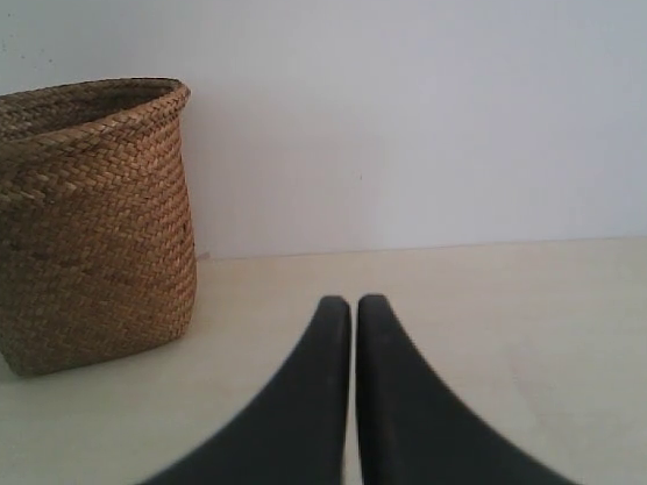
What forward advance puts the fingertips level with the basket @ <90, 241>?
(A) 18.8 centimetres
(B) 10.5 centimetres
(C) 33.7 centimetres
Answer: (C)
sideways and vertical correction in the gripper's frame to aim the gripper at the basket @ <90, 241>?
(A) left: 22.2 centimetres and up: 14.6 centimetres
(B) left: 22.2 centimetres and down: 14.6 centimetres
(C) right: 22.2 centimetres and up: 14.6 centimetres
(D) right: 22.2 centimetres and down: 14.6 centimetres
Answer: (B)
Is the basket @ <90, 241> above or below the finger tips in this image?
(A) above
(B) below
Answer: (A)
